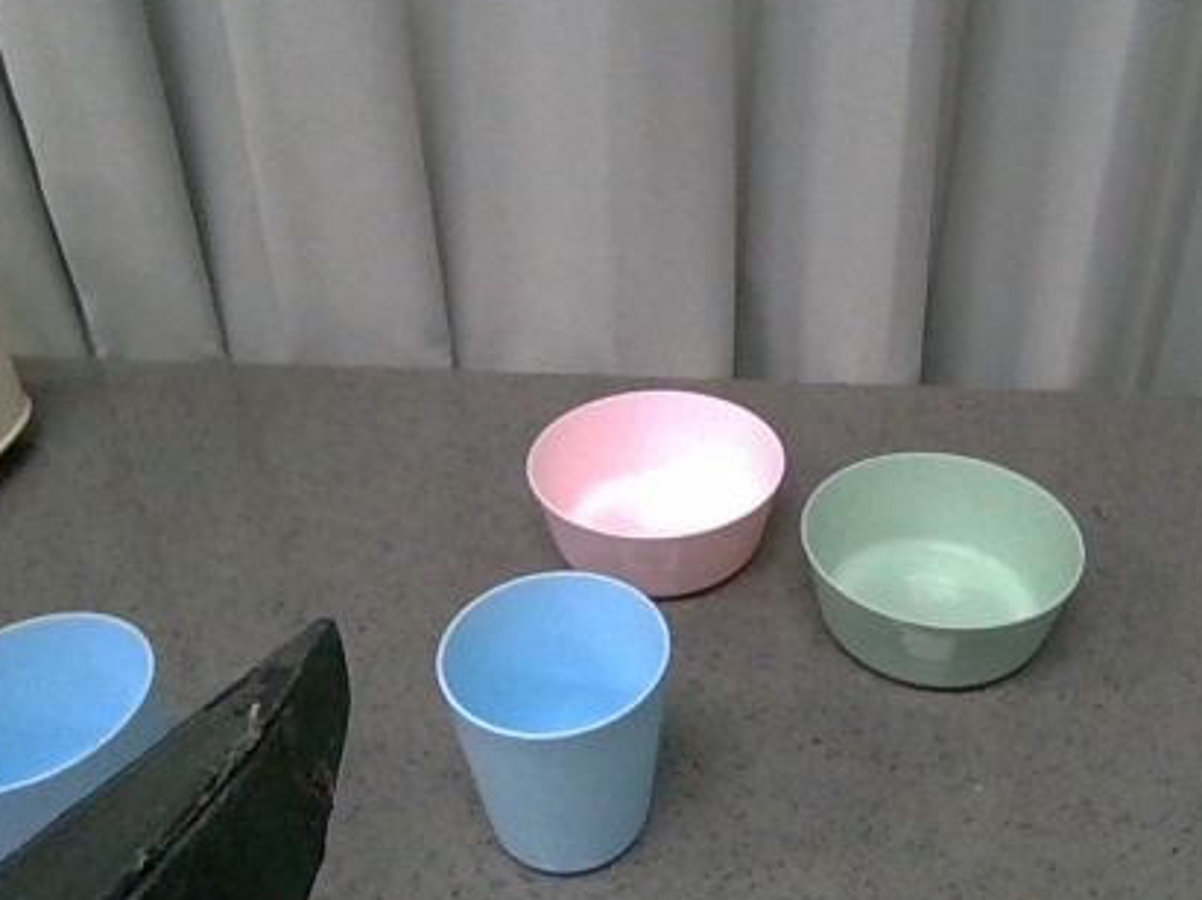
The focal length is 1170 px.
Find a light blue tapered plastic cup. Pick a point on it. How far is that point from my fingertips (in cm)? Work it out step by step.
Where the fingertips would meet: at (797, 652), depth ≈ 10.0 cm
Light blue tapered plastic cup: at (551, 661), depth ≈ 42.8 cm
Ahead = object depth - fingertip depth = 42.8 - 10.0 = 32.8 cm
Right of the fingertips ≈ -6.5 cm
Down from the fingertips ≈ 7.7 cm
Distance = sqrt(ahead^2 + right^2 + down^2) = sqrt(32.8^2 + (-6.5)^2 + 7.7^2) = 34.3 cm
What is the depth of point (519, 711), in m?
0.425
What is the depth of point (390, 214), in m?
0.656
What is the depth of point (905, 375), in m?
0.706
